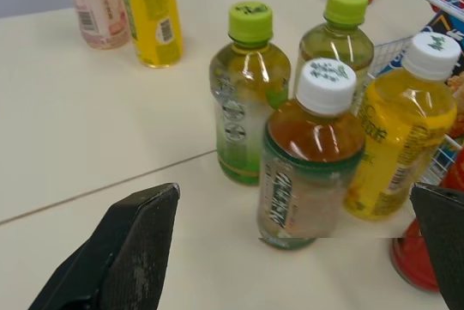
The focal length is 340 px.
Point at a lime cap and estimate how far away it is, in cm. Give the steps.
Position in the image: (250, 18)
Endpoints: (229, 22), (272, 22)
Span in the image = 272 − 229 = 43 px
True span ≈ 2.8 cm
Distance from the camera = focal length × true span / span in the image = 340 × 2.8 / 43 = 22.1 cm
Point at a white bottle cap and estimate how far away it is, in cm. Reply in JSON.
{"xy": [327, 85], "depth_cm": 17.3}
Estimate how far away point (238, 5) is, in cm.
22.7
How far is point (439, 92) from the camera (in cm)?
21.3
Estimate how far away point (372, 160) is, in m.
0.25
